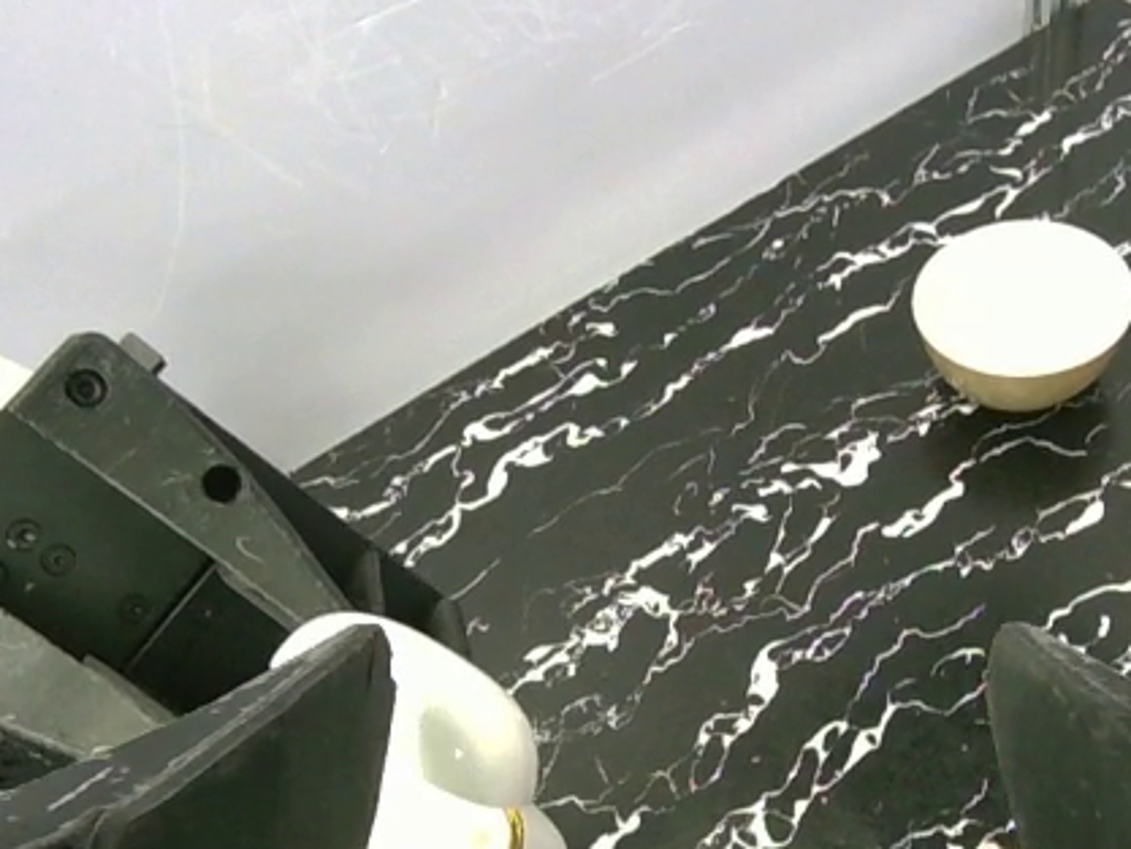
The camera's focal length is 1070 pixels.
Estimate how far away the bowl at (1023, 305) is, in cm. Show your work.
True span: about 11.6 cm
Opposite edges: (928, 354), (1128, 269)
Span in pixels = sqrt((1128 - 928)^2 + (354 - 269)^2) = 217 px
Depth = focal length * true span / span in pixels = 1070 * 11.6 / 217 = 57.2 cm
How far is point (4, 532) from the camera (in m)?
0.212
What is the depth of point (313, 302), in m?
0.692
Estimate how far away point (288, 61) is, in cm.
58.6
